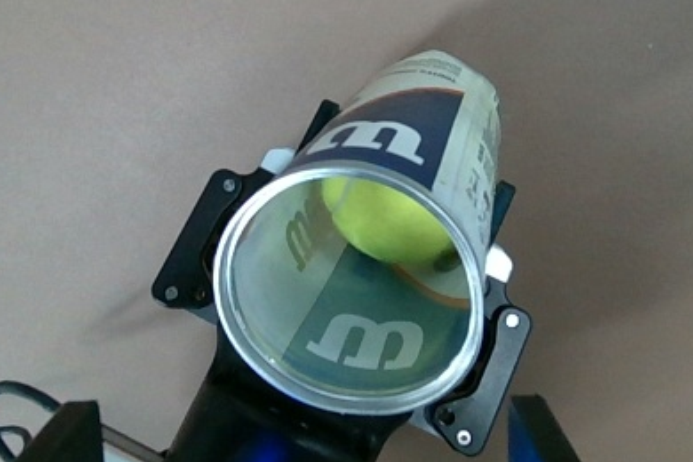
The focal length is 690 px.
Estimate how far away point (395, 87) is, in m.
0.254
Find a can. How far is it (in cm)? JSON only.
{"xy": [358, 329], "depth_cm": 21.6}
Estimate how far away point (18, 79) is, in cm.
42.1
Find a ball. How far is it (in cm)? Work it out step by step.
Position in the image: (377, 219)
Opposite edges: (322, 196), (447, 251)
Apparent span = √((447 − 322)² + (251 − 196)²) = 137 px
Actual span ≈ 4.7 cm
Depth = focal length × actual span / apparent span = 690 × 4.7 / 137 = 23.7 cm
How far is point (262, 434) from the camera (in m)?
0.215
